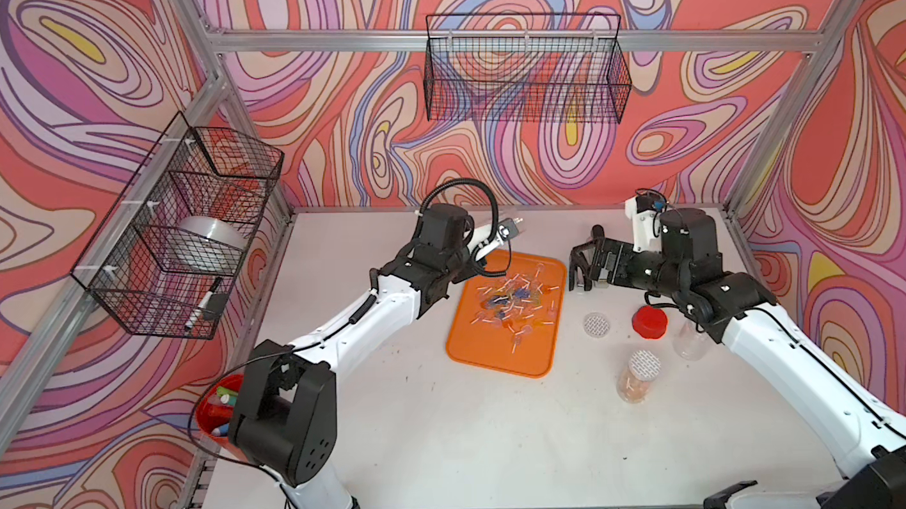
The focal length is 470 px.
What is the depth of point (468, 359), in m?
0.951
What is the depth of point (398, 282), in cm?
61.8
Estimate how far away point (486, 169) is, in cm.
117.9
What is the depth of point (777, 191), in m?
1.094
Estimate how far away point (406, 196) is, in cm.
123.8
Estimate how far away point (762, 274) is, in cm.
115.1
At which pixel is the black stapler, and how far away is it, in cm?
(576, 281), 105.8 cm
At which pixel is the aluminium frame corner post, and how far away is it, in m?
(785, 109), 1.021 m
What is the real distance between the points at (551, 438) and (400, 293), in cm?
45.5
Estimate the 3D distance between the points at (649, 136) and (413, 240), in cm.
69.6
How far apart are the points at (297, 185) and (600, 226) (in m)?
0.769
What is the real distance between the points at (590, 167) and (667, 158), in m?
0.187
